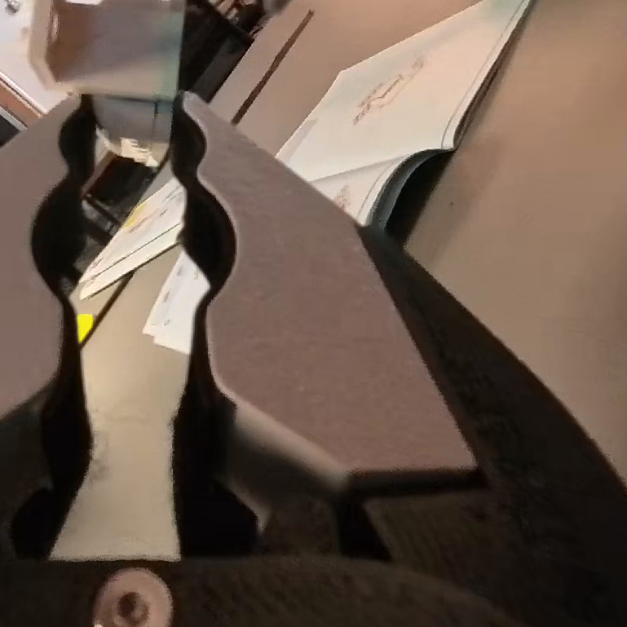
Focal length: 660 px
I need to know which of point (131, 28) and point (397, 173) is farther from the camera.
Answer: point (397, 173)
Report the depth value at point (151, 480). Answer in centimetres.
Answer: 32.2
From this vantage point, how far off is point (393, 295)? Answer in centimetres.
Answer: 9.1
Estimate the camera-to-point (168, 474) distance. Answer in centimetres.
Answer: 31.4
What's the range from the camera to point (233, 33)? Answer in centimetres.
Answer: 229.9
